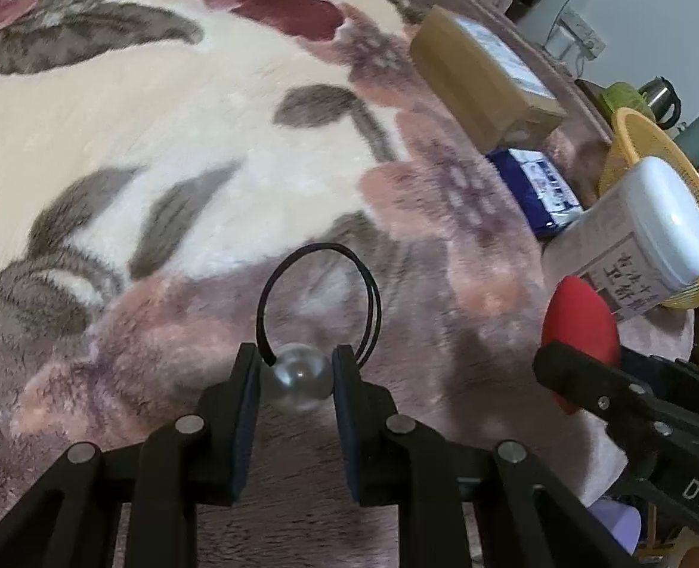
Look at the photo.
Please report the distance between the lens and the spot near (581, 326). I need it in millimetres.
130mm
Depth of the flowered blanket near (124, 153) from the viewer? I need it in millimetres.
206mm
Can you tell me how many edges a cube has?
A cube has 12 edges.
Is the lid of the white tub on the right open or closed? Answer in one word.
Closed
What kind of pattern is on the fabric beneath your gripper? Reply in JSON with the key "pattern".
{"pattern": "floral"}
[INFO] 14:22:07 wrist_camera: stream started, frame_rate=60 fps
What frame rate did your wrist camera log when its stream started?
The log gives a frame rate of 60 fps.
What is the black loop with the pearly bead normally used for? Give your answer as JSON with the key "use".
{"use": "tying back hair"}
